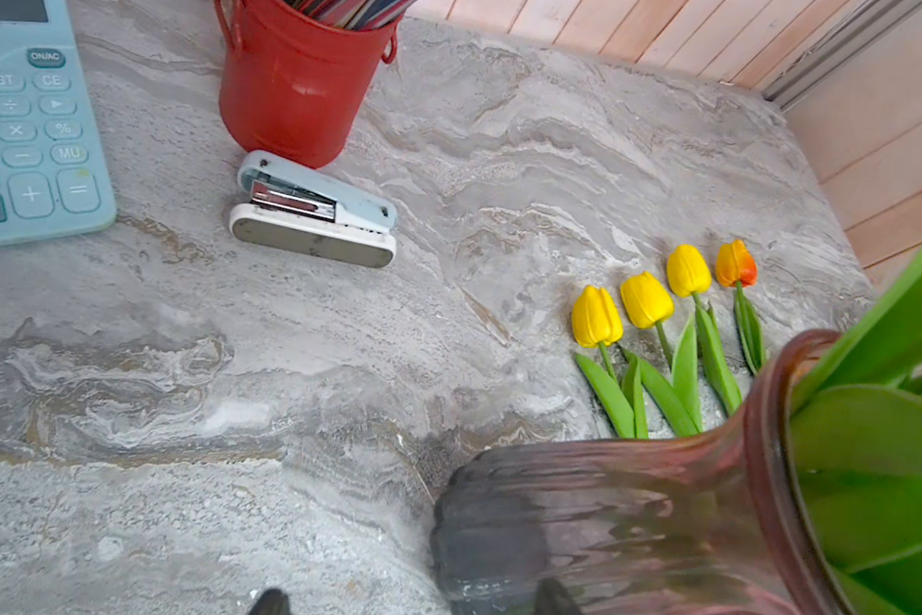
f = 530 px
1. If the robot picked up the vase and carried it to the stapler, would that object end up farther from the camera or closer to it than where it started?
farther
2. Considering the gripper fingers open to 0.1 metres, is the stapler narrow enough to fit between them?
Yep
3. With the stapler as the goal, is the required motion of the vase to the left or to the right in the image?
left
